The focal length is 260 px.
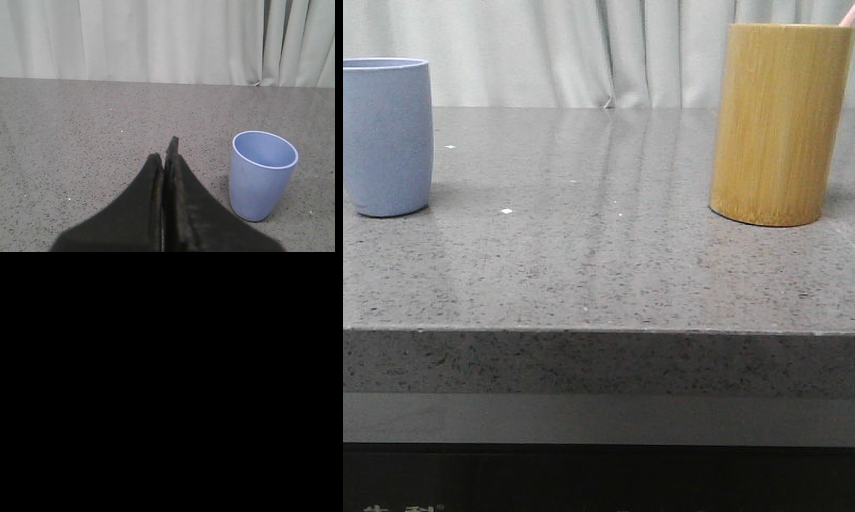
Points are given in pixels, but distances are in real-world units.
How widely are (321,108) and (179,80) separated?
393 millimetres

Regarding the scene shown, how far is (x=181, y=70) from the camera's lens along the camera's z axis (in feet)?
2.55

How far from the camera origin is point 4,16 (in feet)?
2.28

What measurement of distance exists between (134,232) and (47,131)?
0.53m

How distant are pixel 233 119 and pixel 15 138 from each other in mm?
462

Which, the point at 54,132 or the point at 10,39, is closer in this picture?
the point at 54,132

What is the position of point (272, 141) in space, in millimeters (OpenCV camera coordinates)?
(143, 37, 354)

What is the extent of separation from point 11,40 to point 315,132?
2.688 ft

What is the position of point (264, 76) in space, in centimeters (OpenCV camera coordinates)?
(29.5, -11.5, 78.7)

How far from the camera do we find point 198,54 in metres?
0.75

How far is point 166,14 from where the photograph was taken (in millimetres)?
710

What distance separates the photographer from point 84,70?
766 mm

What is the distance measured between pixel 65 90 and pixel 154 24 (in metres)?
0.31

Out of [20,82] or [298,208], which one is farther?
[20,82]

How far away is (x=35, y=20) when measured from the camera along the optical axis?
70.2cm

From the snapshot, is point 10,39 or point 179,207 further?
point 10,39

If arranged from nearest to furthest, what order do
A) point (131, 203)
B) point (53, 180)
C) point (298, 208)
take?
point (131, 203) → point (298, 208) → point (53, 180)

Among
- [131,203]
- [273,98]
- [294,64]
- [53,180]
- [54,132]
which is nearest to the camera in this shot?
[131,203]

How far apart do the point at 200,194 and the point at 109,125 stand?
19.44 inches

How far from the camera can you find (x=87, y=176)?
1.375ft

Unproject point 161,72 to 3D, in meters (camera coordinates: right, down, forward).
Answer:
(-0.021, -0.128, 0.779)

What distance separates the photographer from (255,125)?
1.918ft

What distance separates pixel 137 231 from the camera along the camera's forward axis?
6.0cm
